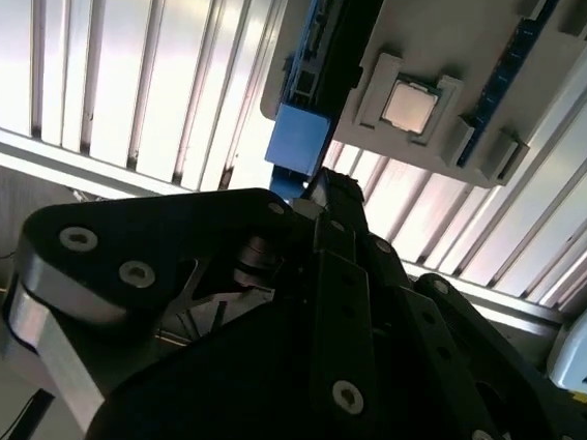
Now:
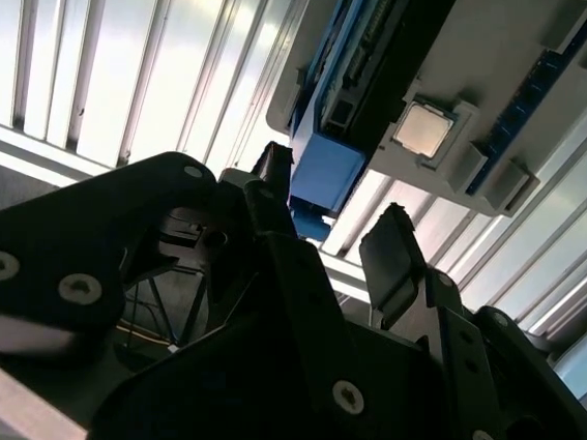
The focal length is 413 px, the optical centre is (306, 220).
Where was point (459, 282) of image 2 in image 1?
[463, 256]
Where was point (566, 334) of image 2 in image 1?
[578, 304]
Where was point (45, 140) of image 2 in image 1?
[61, 146]
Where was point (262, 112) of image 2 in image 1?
[256, 103]
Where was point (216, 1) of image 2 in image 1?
[204, 5]
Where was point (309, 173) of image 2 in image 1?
[284, 143]
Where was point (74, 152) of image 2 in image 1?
[87, 155]
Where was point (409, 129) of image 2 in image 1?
[396, 108]
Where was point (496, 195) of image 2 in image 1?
[489, 165]
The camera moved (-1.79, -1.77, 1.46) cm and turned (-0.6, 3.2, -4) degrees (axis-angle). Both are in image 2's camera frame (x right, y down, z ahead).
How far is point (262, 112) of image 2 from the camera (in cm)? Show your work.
Same point in image 1: (256, 103)
Lens distortion: small
With the camera's turn undone = (256, 103) rotated by (0.6, -3.2, 4) degrees = (241, 93)
Shift in x = 241 − 262 = -21 px
Pixels from centre = 241 − 306 = -65 px
Depth = (focal length × move right − pixels from centre × move ahead) / shift = (413 × (-1.79) − (-65) × 1.46) / (-21) = (-739.27 − (-94.9)) / (-21) = -644.37 / (-21) = 30.7 cm
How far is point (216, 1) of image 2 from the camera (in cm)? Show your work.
Same point in image 1: (204, 5)
Lens distortion: small
With the camera's turn undone = (204, 5) rotated by (0.6, -3.2, 4) degrees = (194, -11)
Shift in x = 194 − 216 = -22 px
Pixels from centre = 194 − 306 = -112 px
Depth = (focal length × move right − pixels from centre × move ahead) / shift = (413 × (-1.79) − (-112) × 1.46) / (-22) = (-739.27 − (-163.52)) / (-22) = -575.75 / (-22) = 26.2 cm
